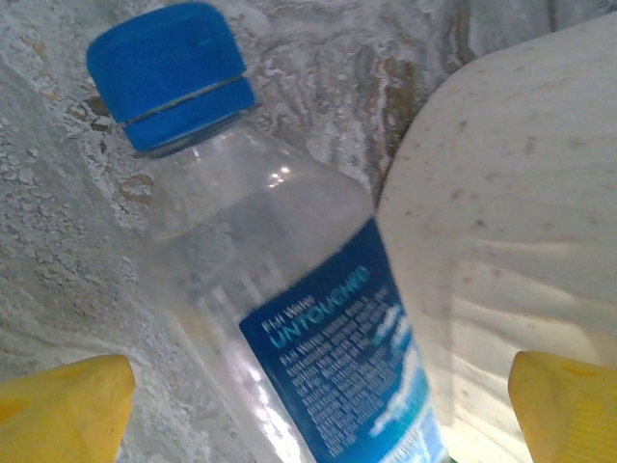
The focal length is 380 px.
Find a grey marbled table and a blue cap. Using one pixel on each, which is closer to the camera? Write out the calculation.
Grey marbled table: at (59, 241), depth ≈ 9.8 cm
Blue cap: at (169, 68), depth ≈ 6.9 cm
Comparison: 6.9 < 9.8
Closer to the camera: blue cap
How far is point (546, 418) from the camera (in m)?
0.08
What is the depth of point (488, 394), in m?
0.12
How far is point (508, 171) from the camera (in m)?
0.12
